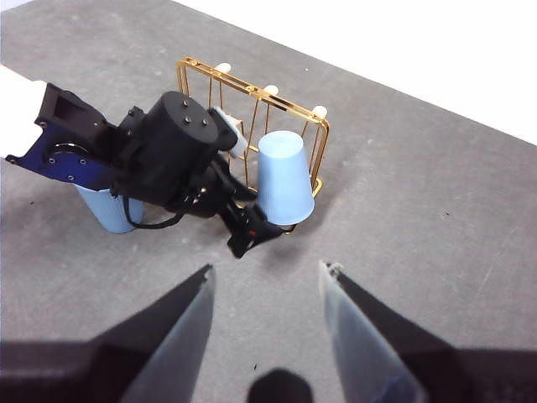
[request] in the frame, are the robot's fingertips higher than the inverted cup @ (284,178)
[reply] no
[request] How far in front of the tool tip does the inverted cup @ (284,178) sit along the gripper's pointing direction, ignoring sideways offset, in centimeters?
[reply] around 31.0 cm
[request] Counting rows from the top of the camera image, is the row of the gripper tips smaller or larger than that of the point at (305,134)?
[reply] larger
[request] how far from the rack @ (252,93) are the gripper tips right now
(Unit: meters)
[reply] around 0.363 m
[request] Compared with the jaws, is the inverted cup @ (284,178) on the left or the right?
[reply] right
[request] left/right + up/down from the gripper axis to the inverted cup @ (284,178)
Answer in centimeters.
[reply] right by 1.2 cm; down by 6.5 cm
